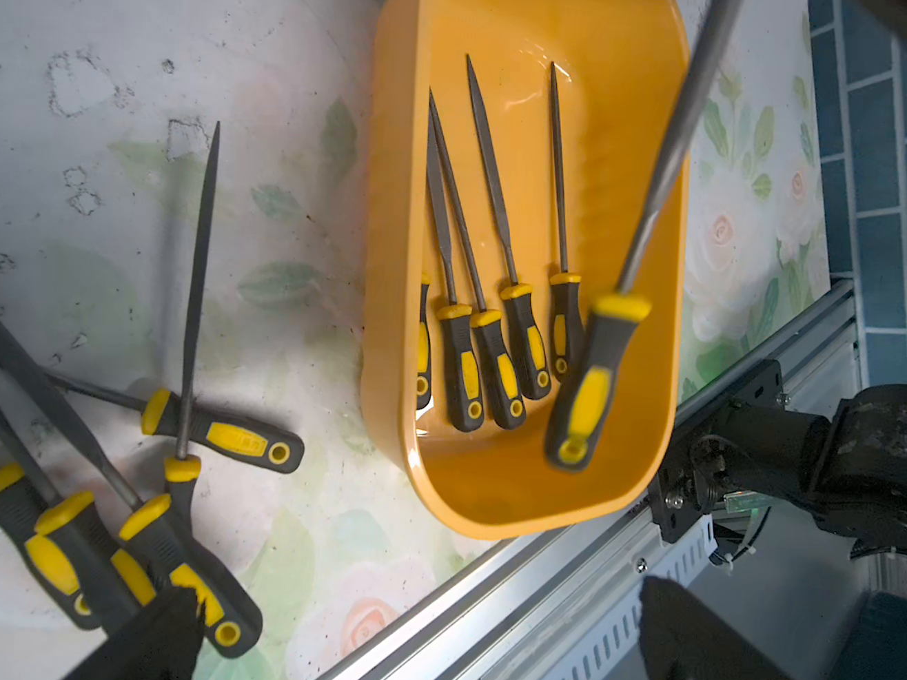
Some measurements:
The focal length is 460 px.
Operator: Depth estimate for the black-and-yellow handle @ x=154, y=531, please.
Robot: approx. 15.6 cm
Operator: Estimate the left/right move needed to align the gripper with the black-and-yellow handle @ x=154, y=531.
Robot: left 8.9 cm
